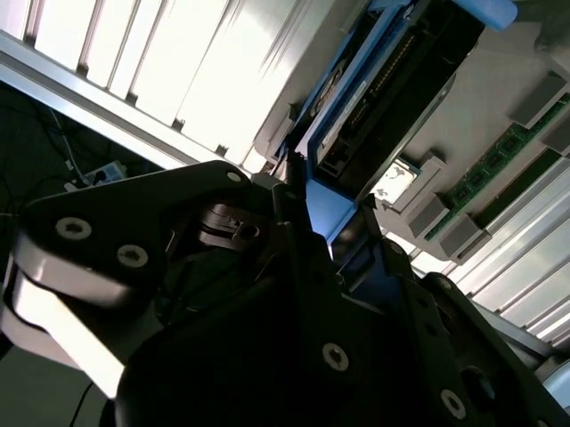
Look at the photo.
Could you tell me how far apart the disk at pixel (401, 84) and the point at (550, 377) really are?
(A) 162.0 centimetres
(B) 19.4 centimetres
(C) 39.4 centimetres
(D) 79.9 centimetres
C
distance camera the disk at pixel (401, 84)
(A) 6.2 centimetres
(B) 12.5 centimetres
B
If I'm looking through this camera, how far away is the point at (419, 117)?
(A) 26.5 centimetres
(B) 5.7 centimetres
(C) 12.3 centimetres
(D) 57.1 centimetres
C
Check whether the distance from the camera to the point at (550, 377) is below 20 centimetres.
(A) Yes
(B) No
B
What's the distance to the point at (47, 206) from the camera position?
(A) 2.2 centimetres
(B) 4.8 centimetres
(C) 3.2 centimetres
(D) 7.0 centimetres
D
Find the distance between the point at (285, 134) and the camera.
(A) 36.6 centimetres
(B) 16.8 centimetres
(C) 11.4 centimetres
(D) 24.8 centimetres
D
